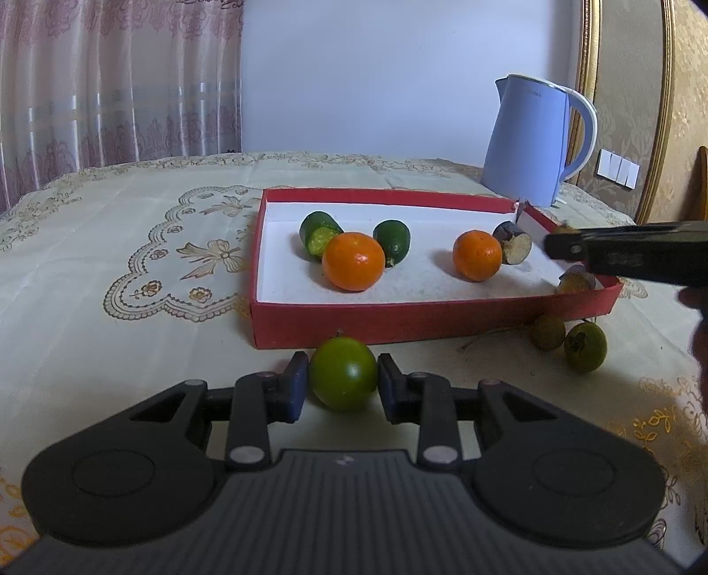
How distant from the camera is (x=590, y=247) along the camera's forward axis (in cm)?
13.8

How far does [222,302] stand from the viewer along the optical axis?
215mm

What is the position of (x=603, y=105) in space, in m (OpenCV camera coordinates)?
(0.821, -0.557, 0.691)

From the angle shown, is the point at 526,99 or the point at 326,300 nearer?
the point at 326,300

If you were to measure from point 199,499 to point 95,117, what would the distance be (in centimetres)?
102.8

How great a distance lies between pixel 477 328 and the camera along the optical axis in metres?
0.201

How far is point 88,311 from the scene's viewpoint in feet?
0.614

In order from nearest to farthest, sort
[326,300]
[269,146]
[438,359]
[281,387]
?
[281,387]
[438,359]
[326,300]
[269,146]

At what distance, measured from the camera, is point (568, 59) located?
0.723 m

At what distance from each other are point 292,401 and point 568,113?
24.95 inches

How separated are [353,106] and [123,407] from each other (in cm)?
117.6

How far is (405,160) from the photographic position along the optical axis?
0.649 metres

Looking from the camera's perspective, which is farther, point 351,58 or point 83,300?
point 351,58

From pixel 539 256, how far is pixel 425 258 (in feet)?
0.484

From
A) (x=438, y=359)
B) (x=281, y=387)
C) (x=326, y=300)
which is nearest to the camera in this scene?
(x=281, y=387)

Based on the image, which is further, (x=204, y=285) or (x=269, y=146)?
(x=269, y=146)

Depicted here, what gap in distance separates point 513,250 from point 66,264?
1.422 feet

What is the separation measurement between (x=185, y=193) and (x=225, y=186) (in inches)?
2.24

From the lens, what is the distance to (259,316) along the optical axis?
168 mm

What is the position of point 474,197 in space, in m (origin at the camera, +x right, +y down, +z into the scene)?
(0.153, -0.099, 0.360)

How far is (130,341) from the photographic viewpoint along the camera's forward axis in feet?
0.566

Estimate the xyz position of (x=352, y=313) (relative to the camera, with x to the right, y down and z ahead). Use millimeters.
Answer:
(4, 17, 174)

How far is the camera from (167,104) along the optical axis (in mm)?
846
